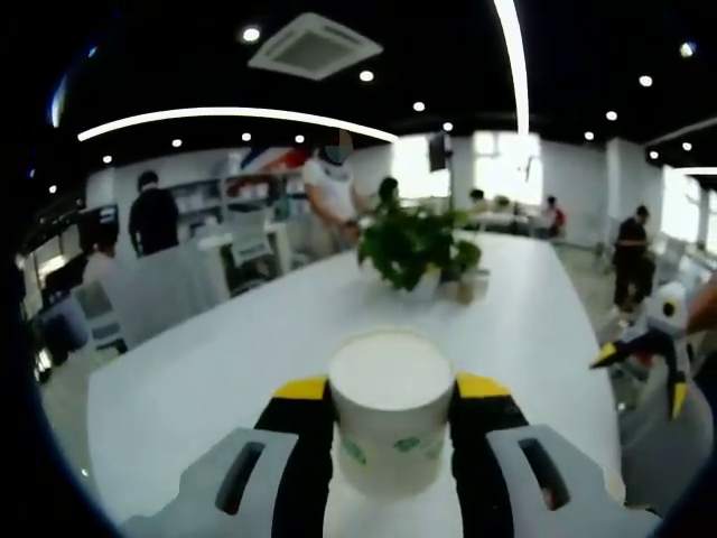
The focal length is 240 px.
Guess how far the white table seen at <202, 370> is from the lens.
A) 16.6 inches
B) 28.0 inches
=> A
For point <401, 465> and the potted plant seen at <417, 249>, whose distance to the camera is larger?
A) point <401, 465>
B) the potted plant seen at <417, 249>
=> B
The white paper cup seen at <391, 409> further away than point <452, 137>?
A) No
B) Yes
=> A
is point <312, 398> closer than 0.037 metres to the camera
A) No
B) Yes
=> A
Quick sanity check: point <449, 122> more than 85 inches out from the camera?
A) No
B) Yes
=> B
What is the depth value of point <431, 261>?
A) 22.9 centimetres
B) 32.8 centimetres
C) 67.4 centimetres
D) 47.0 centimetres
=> C
